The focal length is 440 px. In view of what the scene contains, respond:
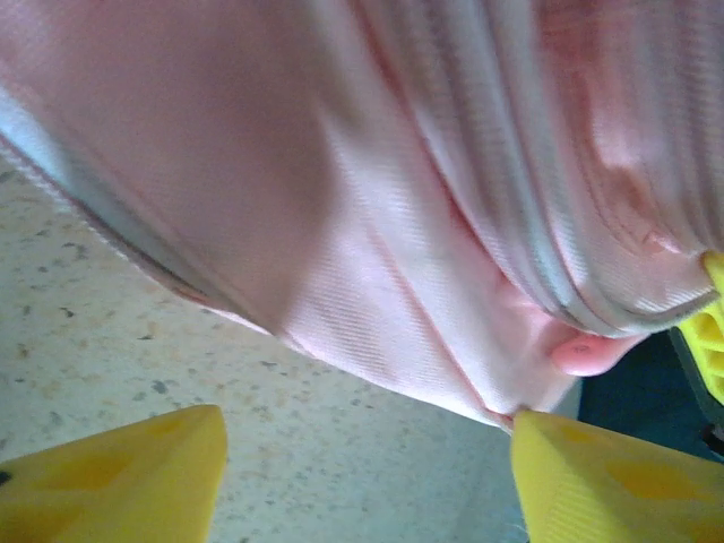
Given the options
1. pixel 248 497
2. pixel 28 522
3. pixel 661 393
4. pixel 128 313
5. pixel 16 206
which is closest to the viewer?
pixel 28 522

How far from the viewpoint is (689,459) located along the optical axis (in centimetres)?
6.9

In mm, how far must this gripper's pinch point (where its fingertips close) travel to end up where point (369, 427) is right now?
127

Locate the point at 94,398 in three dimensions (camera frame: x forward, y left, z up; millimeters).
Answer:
(115, 70, -34)

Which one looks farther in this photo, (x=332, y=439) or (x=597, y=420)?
(x=597, y=420)

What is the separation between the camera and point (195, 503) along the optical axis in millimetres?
81

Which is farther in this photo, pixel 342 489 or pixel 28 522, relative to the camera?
pixel 342 489

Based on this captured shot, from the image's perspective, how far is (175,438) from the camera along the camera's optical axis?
7.5 cm

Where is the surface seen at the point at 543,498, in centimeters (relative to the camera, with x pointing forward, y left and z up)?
(7.9, -3.3, -4.1)

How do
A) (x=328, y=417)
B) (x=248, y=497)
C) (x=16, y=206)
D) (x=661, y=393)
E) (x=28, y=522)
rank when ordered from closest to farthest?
(x=28, y=522) → (x=16, y=206) → (x=248, y=497) → (x=328, y=417) → (x=661, y=393)

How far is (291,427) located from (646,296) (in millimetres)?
129

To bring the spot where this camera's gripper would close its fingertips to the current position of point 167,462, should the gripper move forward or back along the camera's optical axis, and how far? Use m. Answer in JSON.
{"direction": "back", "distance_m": 0.023}

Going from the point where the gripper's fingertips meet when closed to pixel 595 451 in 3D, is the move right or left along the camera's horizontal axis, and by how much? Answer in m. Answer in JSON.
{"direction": "right", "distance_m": 0.037}

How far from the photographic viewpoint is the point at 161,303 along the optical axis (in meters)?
0.126

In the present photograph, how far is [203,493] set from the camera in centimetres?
8.4

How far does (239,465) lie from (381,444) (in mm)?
90

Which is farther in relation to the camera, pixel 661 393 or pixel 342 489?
pixel 661 393

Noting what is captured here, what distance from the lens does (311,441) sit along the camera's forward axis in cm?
18.2

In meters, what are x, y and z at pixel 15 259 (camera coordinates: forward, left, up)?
(0.098, 0.078, 0.003)

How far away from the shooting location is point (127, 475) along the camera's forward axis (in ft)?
0.209

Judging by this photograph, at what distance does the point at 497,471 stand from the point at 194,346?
0.318m

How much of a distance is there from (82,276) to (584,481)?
0.380 ft

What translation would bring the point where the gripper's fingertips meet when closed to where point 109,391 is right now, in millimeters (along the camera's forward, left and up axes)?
(24, 69, 2)

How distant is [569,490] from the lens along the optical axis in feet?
0.227

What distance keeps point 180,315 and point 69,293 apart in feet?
0.100

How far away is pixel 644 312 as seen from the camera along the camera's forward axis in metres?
0.111

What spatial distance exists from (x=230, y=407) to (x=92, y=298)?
59 millimetres
